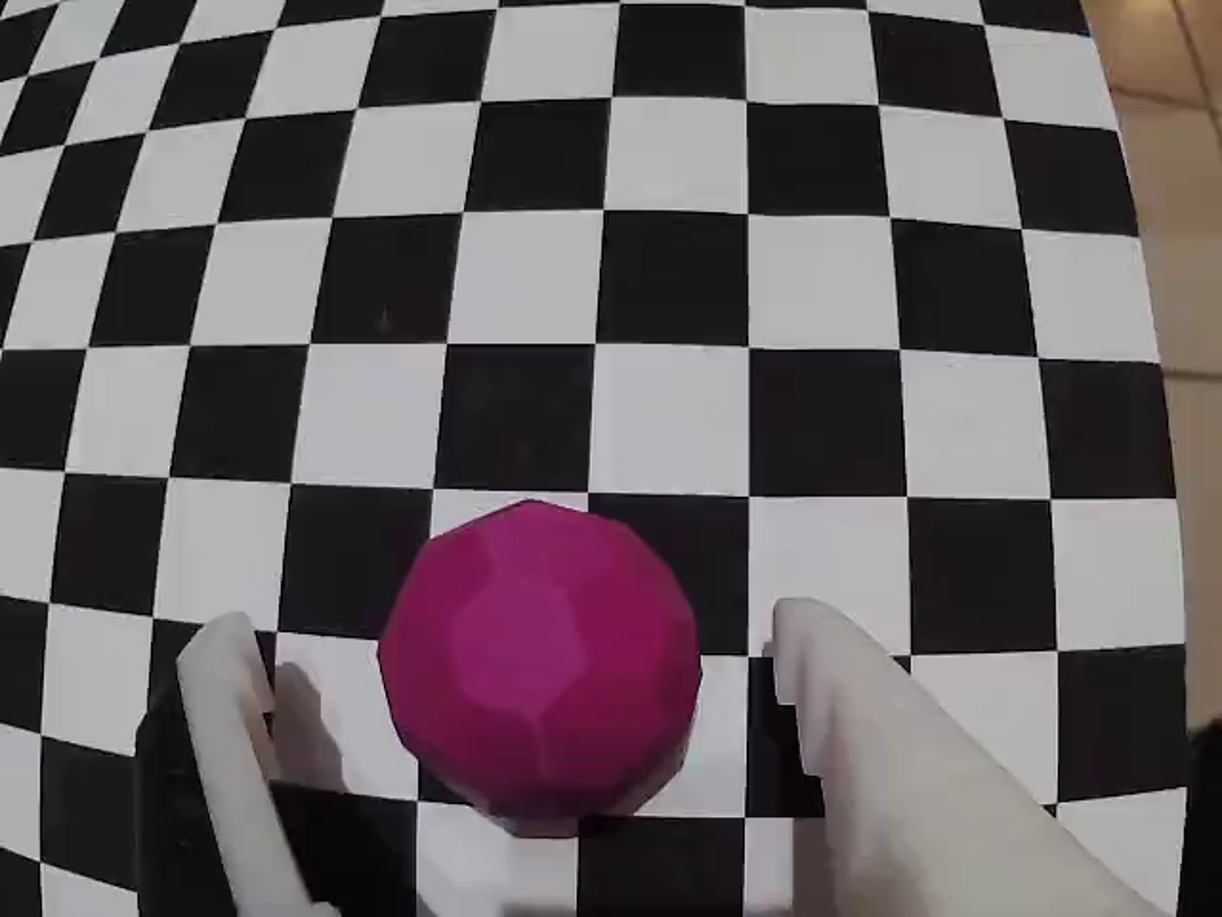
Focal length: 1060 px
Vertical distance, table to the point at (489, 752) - 0.027 metres.
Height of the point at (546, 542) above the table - 0.026 metres.
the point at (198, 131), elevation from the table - 0.000 metres.
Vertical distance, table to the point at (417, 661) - 0.026 metres.
